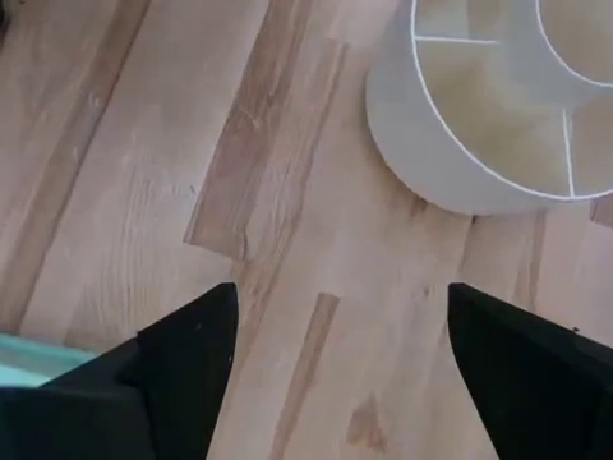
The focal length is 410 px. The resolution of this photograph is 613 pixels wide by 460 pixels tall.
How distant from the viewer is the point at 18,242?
23.4 centimetres

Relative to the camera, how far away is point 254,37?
0.27 meters

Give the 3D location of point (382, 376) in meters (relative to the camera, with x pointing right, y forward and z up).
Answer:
(0.049, 0.263, -0.094)

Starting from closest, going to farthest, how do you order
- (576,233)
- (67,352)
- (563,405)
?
(563,405) → (67,352) → (576,233)

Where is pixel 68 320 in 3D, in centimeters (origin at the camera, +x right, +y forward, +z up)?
(-13.7, 23.5, -5.2)

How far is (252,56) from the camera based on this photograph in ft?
0.88

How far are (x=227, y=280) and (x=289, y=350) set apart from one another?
0.189ft

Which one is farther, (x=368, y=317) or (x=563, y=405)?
(x=368, y=317)

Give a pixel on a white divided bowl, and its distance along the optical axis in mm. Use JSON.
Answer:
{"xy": [534, 104], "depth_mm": 194}

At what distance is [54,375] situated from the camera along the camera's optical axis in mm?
191

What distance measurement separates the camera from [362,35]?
0.28m

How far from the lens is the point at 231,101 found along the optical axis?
26.4 cm

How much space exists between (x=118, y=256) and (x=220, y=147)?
0.09 meters

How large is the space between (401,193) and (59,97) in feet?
0.72

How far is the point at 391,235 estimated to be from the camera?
0.898 feet

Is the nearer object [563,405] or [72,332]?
[563,405]

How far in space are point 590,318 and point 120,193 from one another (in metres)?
0.33

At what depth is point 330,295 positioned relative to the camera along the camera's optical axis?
0.863 feet
